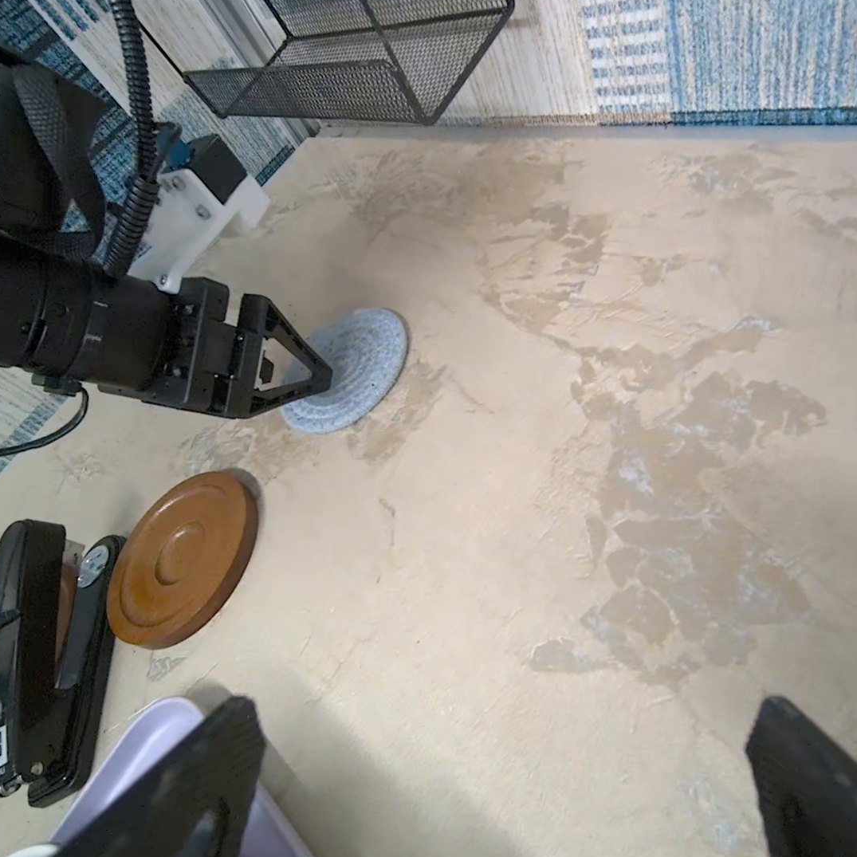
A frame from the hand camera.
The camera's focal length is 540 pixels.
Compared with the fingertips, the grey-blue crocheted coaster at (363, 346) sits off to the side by 3.9 inches left.
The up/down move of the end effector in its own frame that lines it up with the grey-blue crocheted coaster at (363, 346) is 1.6 inches down.
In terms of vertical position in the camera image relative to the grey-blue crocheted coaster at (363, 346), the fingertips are further down.
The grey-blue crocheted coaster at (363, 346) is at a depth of 15.4 inches.
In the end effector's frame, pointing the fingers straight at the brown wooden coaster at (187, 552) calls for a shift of 8.1 inches left and 5.5 inches down.
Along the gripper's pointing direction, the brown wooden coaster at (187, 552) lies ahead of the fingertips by 8.7 inches.
